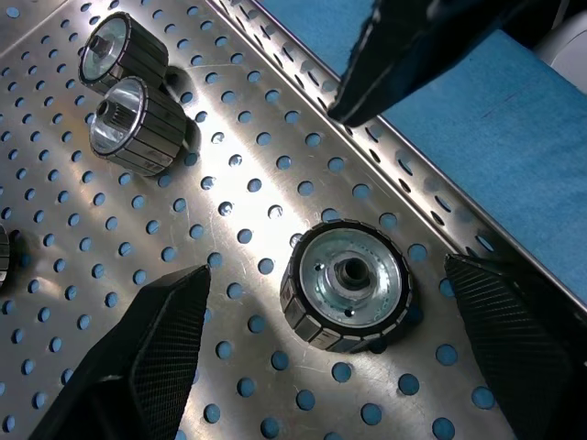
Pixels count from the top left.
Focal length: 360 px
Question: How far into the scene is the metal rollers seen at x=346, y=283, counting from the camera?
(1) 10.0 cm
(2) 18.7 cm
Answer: 1

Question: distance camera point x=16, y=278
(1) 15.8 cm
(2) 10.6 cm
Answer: 1

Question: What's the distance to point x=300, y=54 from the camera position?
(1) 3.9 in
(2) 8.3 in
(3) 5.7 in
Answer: 3

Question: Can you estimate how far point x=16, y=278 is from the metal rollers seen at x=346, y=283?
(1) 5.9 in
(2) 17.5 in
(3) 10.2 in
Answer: 1

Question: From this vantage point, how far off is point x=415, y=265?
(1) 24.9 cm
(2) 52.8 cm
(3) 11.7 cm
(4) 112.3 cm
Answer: 3

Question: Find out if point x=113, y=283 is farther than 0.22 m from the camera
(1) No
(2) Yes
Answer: 1

